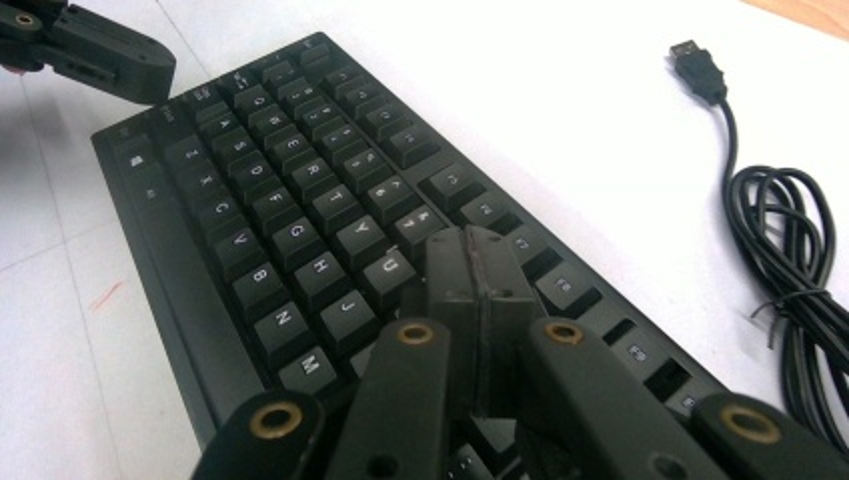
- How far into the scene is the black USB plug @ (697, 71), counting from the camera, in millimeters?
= 220
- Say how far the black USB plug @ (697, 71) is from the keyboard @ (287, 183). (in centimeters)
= 21.0
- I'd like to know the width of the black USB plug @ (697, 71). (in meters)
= 0.016
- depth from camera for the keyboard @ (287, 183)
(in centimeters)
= 17.7
